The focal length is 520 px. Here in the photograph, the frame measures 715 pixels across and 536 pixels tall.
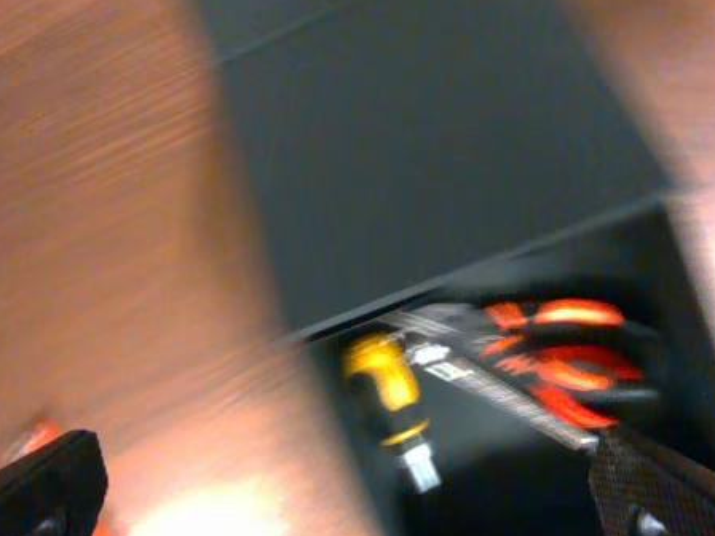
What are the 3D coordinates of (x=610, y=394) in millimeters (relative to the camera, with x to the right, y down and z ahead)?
(152, 76, 309)

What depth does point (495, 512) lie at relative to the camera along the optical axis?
0.34 m

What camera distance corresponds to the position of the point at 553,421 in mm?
328

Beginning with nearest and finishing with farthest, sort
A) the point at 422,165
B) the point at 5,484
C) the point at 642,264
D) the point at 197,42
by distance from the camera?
the point at 5,484 → the point at 422,165 → the point at 642,264 → the point at 197,42

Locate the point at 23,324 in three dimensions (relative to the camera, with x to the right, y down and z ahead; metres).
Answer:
(-0.234, 0.040, 0.358)

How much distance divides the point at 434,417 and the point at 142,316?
20.6 cm

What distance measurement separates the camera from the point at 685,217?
1.016 ft

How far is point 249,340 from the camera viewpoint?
1.129 ft

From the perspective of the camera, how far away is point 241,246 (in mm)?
336

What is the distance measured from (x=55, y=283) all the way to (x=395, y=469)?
263 millimetres

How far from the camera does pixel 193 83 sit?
12.84 inches

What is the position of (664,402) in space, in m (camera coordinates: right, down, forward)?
(0.190, 0.084, 0.319)

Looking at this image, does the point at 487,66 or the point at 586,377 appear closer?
the point at 487,66

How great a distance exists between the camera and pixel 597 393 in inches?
12.16

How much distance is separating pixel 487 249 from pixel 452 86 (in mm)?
92

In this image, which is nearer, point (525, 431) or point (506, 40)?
point (506, 40)

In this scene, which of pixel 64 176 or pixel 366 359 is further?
pixel 64 176

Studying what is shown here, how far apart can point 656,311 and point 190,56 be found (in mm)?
318

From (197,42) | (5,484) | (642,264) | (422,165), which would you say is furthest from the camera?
(197,42)

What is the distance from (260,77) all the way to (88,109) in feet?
0.40

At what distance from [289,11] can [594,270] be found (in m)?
0.24

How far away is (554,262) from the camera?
31.7 centimetres

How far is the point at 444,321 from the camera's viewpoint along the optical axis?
0.32m
